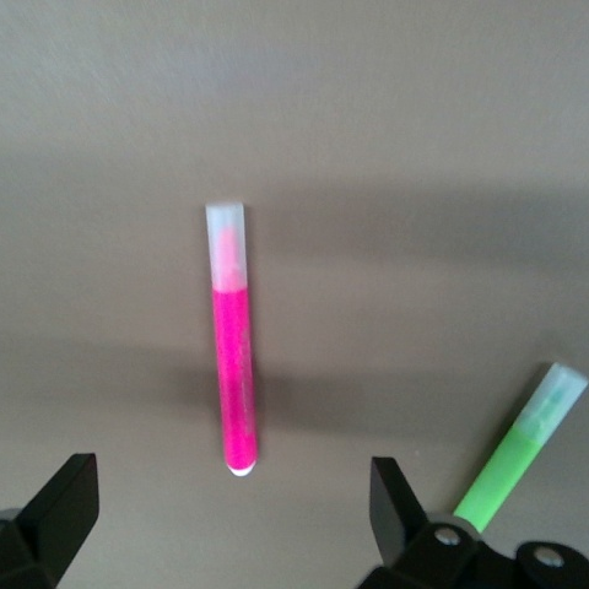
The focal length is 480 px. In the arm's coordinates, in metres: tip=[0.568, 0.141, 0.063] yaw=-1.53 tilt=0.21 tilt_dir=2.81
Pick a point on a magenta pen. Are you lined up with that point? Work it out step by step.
Magenta pen: pixel (231, 367)
Going straight down, the gripper lands at: (256, 383)
Error right in the image: about -0.011 m
Error up in the image: about 0.010 m
Image right, in the arm's axes = (cos(yaw), sin(yaw)) = (cos(-1.53), sin(-1.53)) = (0.041, -0.999)
Image up, in the arm's axes = (-sin(yaw), cos(yaw)) = (0.999, 0.041)
Move = error right * image right + error up * image up = -0.011 * (0.041, -0.999) + 0.010 * (0.999, 0.041) = (0.010, 0.011) m
Goal = tip + move = (0.568, 0.141) + (0.010, 0.011) = (0.578, 0.152) m
Length of the move = sqrt(0.010^2 + 0.011^2) = 0.015 m
Lined up (within 0.02 m)? 0.015 < 0.02, so yes
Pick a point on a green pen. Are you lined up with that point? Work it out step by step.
Green pen: pixel (519, 448)
Going straight down, the gripper lands at: (256, 383)
Error right in the image: about 0.124 m
Error up in the image: about -0.029 m
Image right, in the arm's axes = (cos(yaw), sin(yaw)) = (cos(-1.53), sin(-1.53)) = (0.041, -0.999)
Image up, in the arm's axes = (-sin(yaw), cos(yaw)) = (0.999, 0.041)
Move = error right * image right + error up * image up = 0.124 * (0.041, -0.999) + (-0.029) * (0.999, 0.041) = (-0.024, -0.125) m
Goal = tip + move = (0.568, 0.141) + (-0.024, -0.125) = (0.544, 0.016) m
Length of the move = sqrt((-0.024)^2 + (-0.125)^2) = 0.127 m
Lined up (within 0.02 m)? 0.127 >= 0.02, so no
